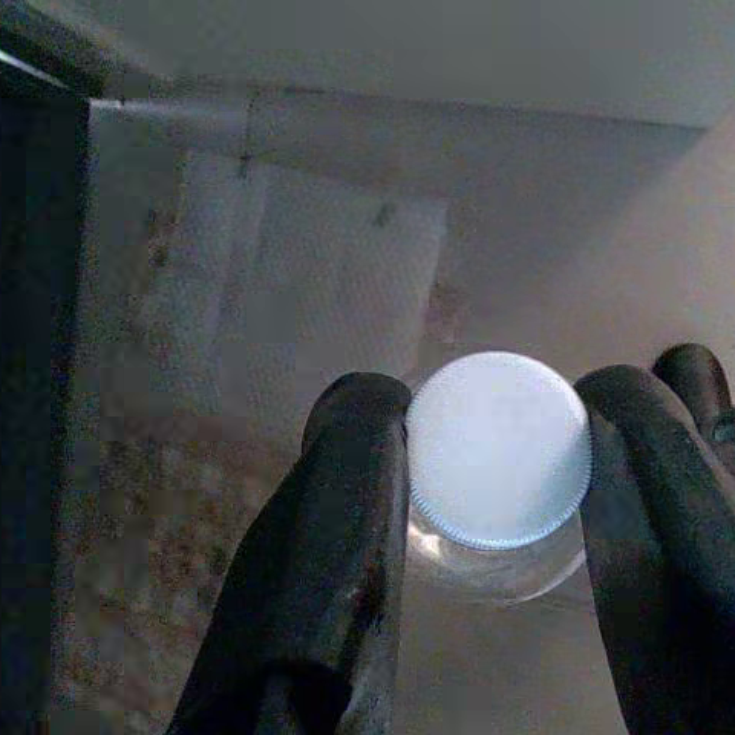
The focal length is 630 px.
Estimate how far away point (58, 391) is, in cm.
71.1
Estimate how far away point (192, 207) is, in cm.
67.6
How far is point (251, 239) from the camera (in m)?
0.666
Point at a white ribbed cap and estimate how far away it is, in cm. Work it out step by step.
Pixel: (498, 424)
Edge pixels: (499, 352), (499, 548)
Size in pixels = 548 − 352 = 196 px
Real size ≈ 2.8 cm
Distance from the camera = focal length × real size / size in pixels = 630 × 2.8 / 196 = 9.0 cm
